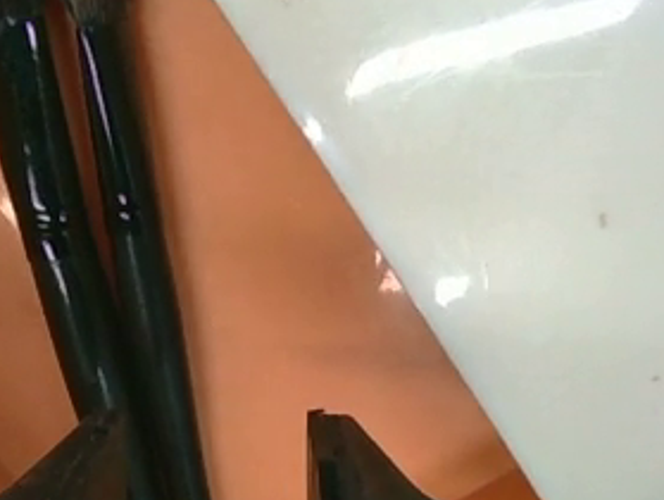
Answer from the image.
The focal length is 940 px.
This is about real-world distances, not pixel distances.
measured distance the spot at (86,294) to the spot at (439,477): 9.1 cm
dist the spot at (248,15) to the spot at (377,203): 2.7 cm
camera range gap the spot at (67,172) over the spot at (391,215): 6.0 cm
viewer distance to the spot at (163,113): 18.1 cm
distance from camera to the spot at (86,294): 17.9 cm
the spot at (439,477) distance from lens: 21.4 cm
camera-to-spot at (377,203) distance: 11.5 cm
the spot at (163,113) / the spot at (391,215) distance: 8.0 cm
